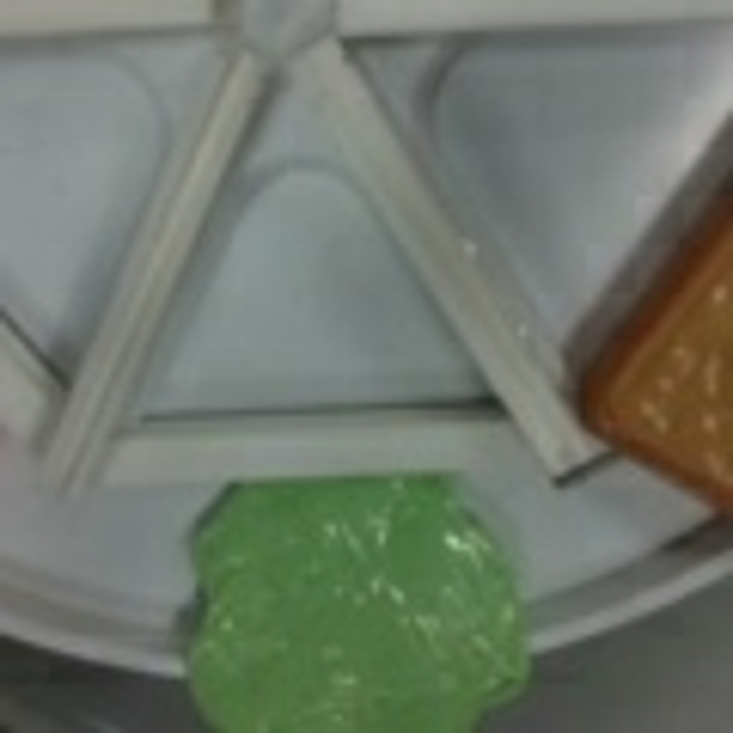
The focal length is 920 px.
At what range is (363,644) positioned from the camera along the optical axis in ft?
0.632

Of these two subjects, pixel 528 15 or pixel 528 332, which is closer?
pixel 528 15

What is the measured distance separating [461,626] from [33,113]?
0.124 m

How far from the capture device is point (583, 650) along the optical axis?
0.901ft

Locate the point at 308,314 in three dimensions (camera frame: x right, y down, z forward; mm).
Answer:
(-16, -15, 170)

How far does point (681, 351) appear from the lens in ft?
0.522

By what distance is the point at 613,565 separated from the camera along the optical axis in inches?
7.68

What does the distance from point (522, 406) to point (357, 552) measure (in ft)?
0.168

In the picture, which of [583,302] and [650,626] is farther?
[650,626]

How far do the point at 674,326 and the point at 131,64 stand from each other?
99 mm

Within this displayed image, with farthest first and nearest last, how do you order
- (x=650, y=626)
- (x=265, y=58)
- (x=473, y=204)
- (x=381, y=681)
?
(x=650, y=626) → (x=381, y=681) → (x=473, y=204) → (x=265, y=58)

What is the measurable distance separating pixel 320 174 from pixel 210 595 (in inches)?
3.49

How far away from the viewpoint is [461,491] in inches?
7.43

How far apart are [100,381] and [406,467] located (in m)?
0.058

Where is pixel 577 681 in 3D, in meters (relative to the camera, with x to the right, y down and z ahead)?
(0.053, 0.084, 0.274)

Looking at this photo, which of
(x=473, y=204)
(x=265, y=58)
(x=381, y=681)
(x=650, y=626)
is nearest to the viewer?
(x=265, y=58)

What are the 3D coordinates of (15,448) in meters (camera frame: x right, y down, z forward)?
(-0.075, 0.010, 0.184)

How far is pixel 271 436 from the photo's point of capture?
173mm

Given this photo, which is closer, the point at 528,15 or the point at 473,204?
the point at 528,15

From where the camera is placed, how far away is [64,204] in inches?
6.25

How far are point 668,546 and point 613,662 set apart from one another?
0.098 m

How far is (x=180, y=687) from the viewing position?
22.4 cm

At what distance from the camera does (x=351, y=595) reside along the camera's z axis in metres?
0.190
